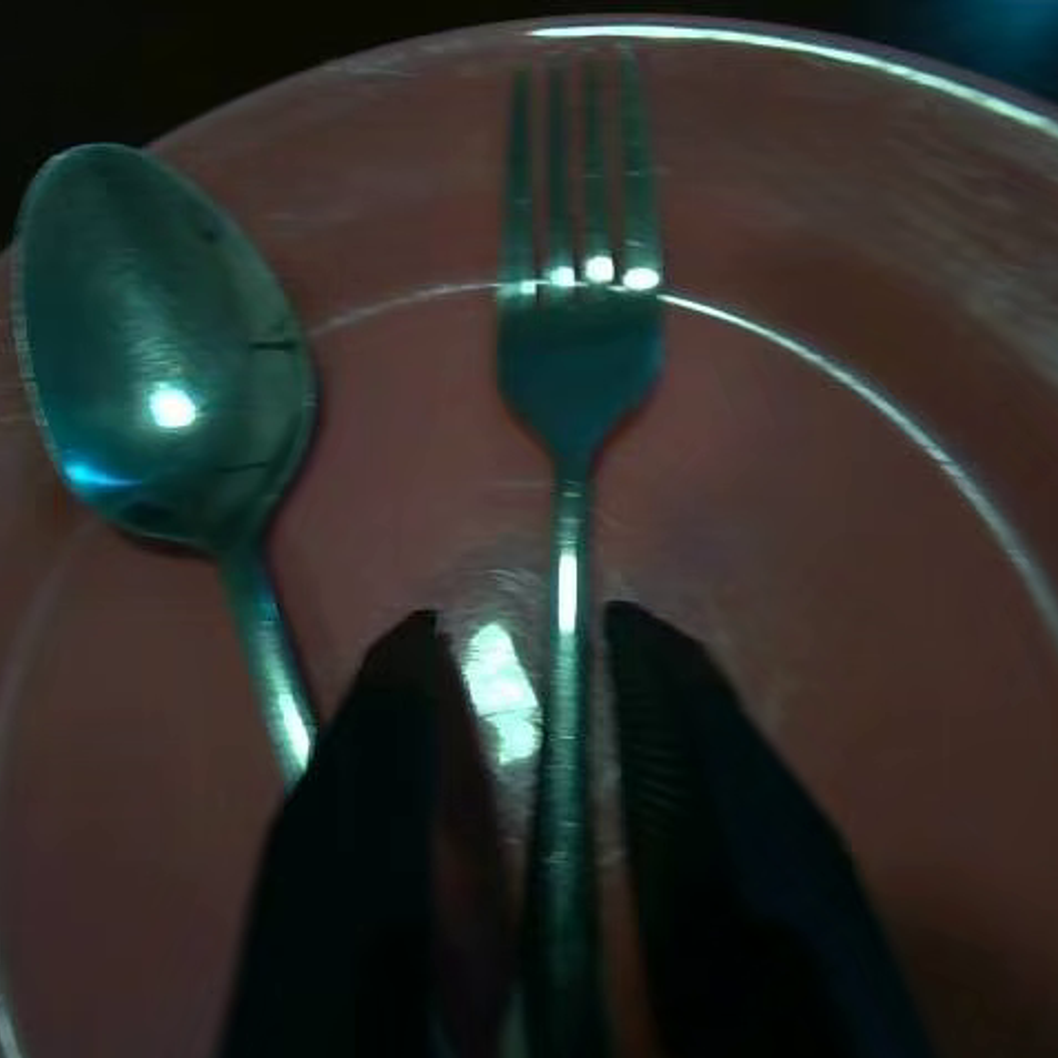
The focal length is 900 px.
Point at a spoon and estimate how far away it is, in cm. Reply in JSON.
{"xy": [167, 371], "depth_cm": 11.3}
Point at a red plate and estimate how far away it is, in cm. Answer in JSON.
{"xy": [872, 482], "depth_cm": 10.3}
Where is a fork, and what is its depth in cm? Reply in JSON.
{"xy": [582, 276], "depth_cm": 11.0}
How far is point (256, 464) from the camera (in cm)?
11.7
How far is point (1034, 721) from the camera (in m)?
0.09
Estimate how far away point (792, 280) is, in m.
0.11
